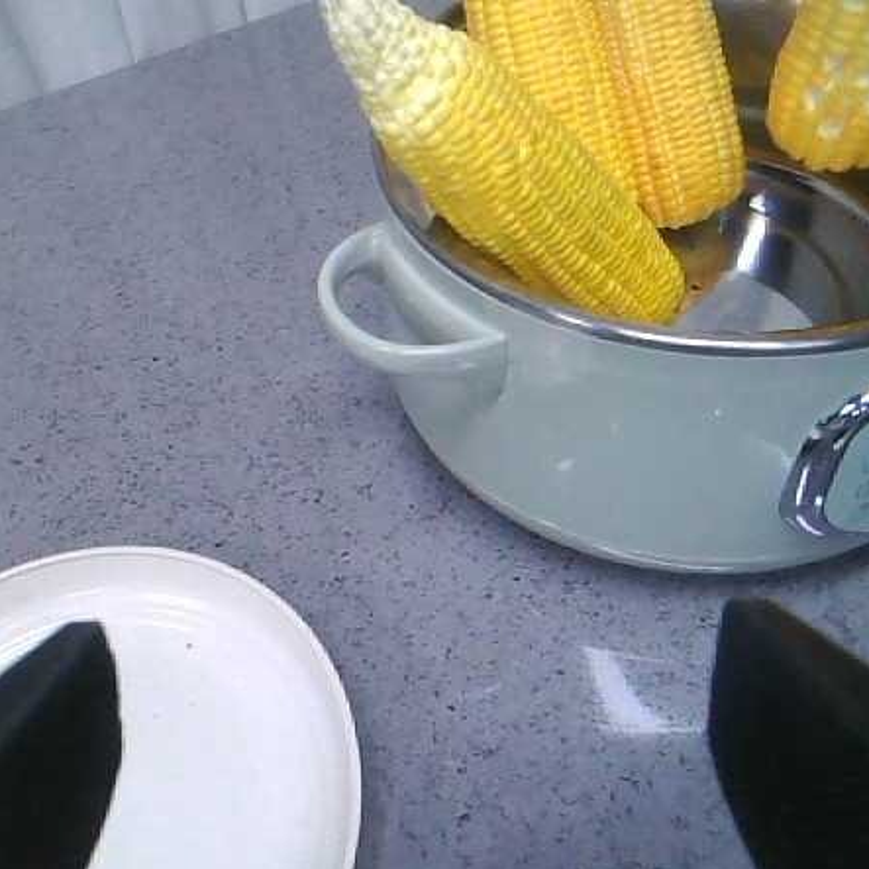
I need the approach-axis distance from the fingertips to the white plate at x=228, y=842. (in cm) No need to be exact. It's 15 cm.
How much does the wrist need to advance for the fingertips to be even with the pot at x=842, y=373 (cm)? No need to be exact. 16 cm in the pointing direction.
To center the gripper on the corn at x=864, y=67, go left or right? Right, as far as I can tell.
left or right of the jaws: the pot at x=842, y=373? The answer is right.
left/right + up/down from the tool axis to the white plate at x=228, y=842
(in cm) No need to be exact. Roughly 6 cm to the left and 17 cm down.
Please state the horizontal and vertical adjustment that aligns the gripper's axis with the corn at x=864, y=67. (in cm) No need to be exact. To center the corn at x=864, y=67 on the tool axis, the gripper moves 15 cm to the right and 6 cm up.
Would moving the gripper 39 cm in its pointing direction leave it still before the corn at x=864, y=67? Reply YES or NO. NO.
